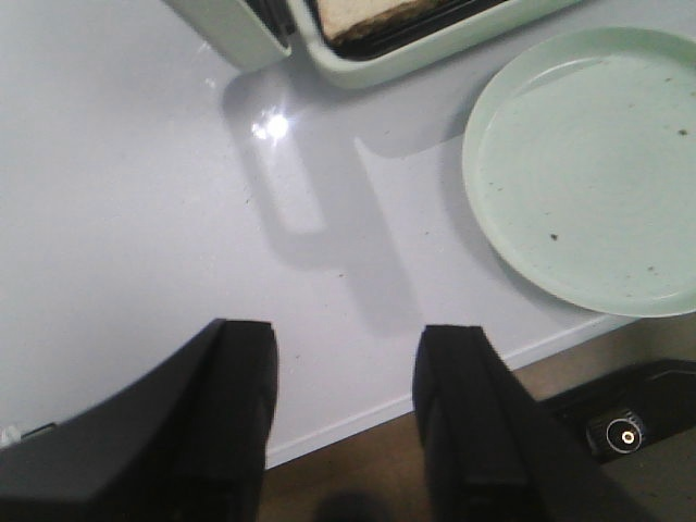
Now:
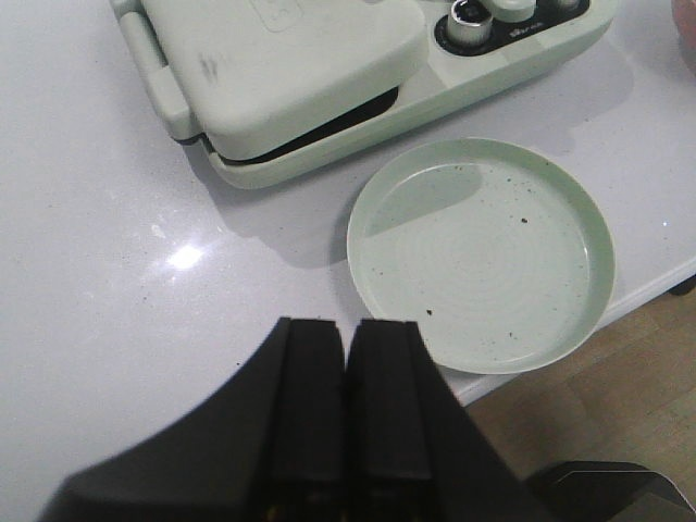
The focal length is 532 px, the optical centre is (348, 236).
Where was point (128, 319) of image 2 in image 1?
[232, 225]
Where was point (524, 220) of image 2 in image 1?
[683, 132]
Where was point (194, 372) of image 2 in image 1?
[297, 283]
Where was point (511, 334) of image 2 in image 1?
[652, 268]
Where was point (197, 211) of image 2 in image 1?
[297, 111]
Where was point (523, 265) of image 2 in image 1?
[675, 187]
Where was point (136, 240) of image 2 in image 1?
[236, 142]
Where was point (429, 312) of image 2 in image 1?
[553, 237]
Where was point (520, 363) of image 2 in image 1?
[658, 302]
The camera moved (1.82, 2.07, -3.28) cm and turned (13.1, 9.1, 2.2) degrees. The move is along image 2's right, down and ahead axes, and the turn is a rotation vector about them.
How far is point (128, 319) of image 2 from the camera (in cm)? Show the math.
Same point in image 1: (232, 225)
Lens distortion: small
With the camera's turn undone = (232, 225) rotated by (-13.1, -9.1, -2.2) degrees = (137, 358)
Parallax in y = 358 - 319 = 39 px
Pixels from centre = 358 - 236 = 122 px
Depth = (focal length * move down - pixels from centre * move ahead) / parallax = (532 * 2.07 - 122 * (-3.28)) / 39 = (1101.24 - (-400.16)) / 39 = 1501.4 / 39 = 38.5 cm
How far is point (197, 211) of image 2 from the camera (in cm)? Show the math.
Same point in image 1: (297, 111)
Lens distortion: small
With the camera's turn undone = (297, 111) rotated by (-13.1, -9.1, -2.2) degrees = (209, 237)
Parallax in y = 237 - 211 = 26 px
Pixels from centre = 237 - 236 = 1 px
Depth = (focal length * move down - pixels from centre * move ahead) / parallax = (532 * 2.07 - 1 * (-3.28)) / 26 = (1101.24 - (-3.28)) / 26 = 1104.52 / 26 = 42.5 cm
